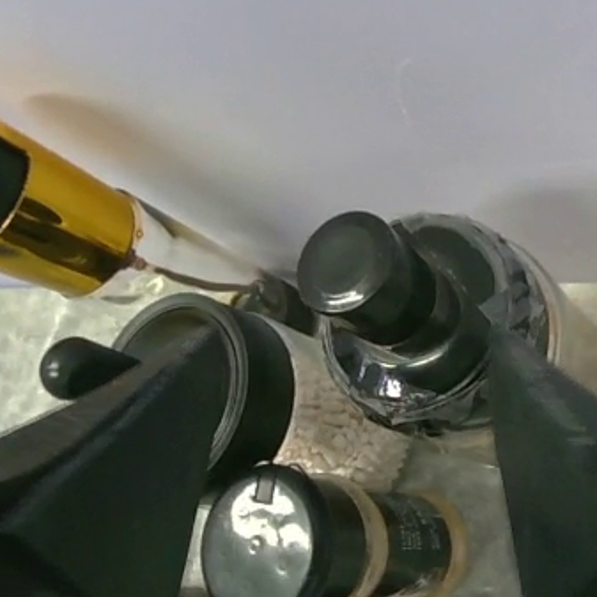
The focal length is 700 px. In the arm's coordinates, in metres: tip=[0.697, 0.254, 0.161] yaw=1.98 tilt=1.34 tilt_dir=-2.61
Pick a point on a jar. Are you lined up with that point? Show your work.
Jar: at (298, 546)
Where the gripper would land if lowered straight down: (354, 347)
Gap right in the picture ≈ -0.035 m
Gap up in the picture ≈ -0.037 m
Picture right, in the arm's axes = (cos(yaw), sin(yaw)) = (cos(1.98), sin(1.98)) = (-0.398, 0.917)
Picture up, in the arm's axes = (-sin(yaw), cos(yaw)) = (-0.917, -0.398)
Move = gap right * picture right + gap up * picture up = -0.035 * (-0.398, 0.917) + (-0.037) * (-0.917, -0.398) = (0.048, -0.017) m
Goal = tip + move = (0.697, 0.254) + (0.048, -0.017) = (0.745, 0.237) m
Length of the move = sqrt(0.048^2 + (-0.017)^2) = 0.051 m
Lined up (within 0.02 m)? 0.051 >= 0.02, so no
